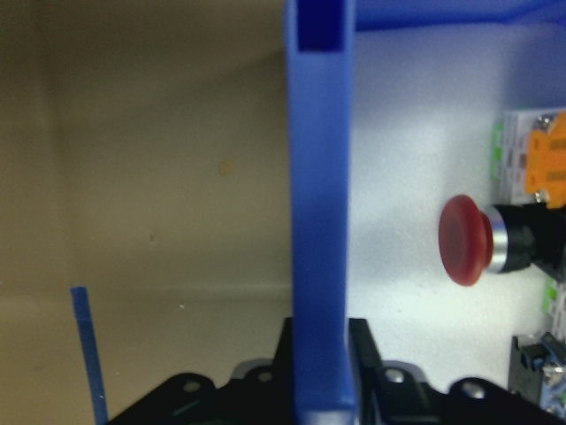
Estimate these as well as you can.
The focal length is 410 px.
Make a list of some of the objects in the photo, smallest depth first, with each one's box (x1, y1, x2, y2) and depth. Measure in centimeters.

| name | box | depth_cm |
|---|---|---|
| orange electronic connector | [524, 112, 566, 208] | 15.2 |
| red emergency stop button | [439, 195, 493, 286] | 16.1 |
| black electronic component | [509, 332, 566, 421] | 18.5 |
| blue tape strip | [71, 287, 108, 425] | 24.6 |

